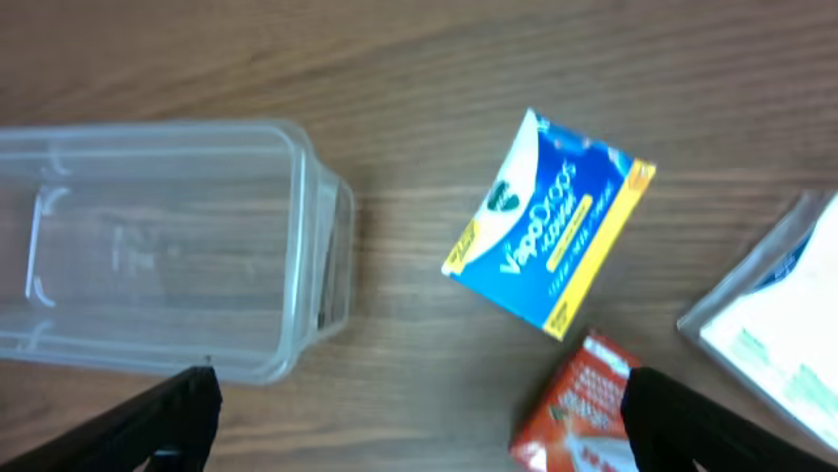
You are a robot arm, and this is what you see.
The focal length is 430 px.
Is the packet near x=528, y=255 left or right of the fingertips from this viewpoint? right
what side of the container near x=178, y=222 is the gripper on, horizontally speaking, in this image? right
